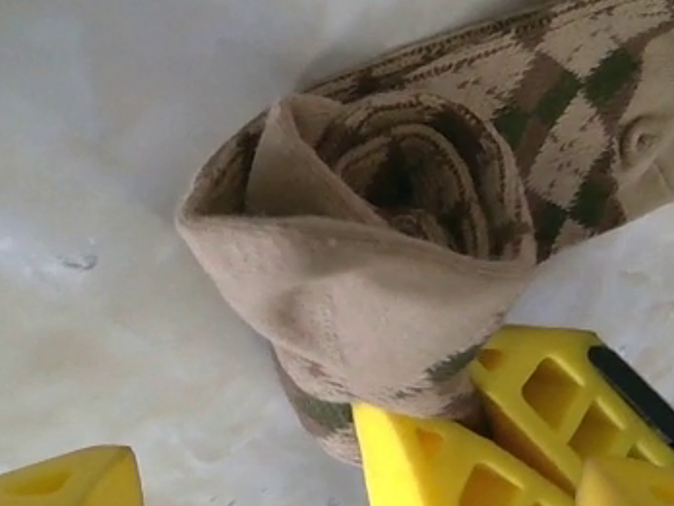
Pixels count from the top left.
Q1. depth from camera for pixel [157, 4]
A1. 11.8 cm

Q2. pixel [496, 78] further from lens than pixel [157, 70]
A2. yes

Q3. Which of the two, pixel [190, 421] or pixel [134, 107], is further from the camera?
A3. pixel [190, 421]

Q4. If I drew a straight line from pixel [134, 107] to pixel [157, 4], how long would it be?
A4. 1.8 cm

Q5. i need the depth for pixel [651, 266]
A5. 26.7 cm

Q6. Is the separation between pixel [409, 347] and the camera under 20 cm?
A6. yes

